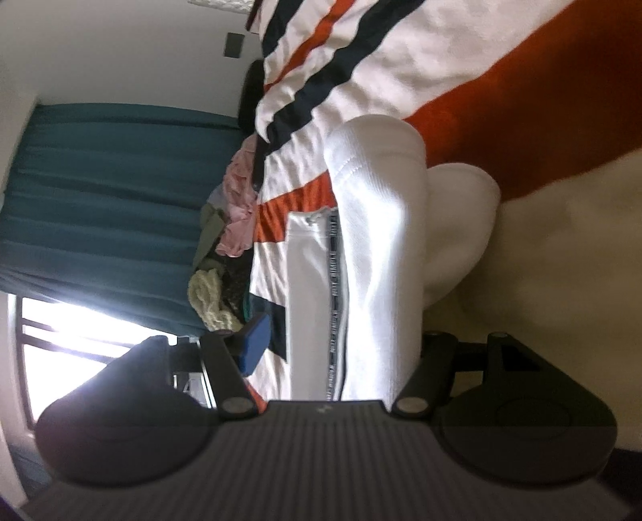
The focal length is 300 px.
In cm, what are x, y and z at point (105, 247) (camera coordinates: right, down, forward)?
(-132.0, -2.6, 141.8)

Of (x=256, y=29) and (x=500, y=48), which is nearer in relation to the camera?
(x=500, y=48)

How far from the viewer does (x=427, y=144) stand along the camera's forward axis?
19.6 centimetres

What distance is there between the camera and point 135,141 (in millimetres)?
1501

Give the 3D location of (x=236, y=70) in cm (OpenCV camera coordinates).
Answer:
(-47.2, -92.9, 127.7)

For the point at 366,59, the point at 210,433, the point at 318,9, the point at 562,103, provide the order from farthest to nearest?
the point at 318,9 > the point at 366,59 > the point at 562,103 > the point at 210,433

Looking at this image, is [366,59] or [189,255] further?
[189,255]

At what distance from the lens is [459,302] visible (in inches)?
5.90

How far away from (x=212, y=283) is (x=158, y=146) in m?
0.960

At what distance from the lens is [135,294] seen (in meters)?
1.466

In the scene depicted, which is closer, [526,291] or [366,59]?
[526,291]

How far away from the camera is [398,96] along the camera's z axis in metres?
0.232

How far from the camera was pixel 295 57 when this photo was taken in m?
0.570

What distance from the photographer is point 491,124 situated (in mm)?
142

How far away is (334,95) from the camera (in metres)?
0.357

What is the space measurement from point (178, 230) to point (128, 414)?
1768 millimetres

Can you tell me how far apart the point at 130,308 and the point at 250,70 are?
1464 mm

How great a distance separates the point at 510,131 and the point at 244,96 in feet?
5.372

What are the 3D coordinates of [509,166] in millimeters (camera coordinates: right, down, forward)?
(94, -44, 131)

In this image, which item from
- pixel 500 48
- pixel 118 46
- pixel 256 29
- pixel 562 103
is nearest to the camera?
pixel 562 103

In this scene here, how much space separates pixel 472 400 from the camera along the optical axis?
0.176 feet

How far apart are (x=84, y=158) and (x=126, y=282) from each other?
0.872 metres

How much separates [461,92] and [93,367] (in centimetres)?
235.2
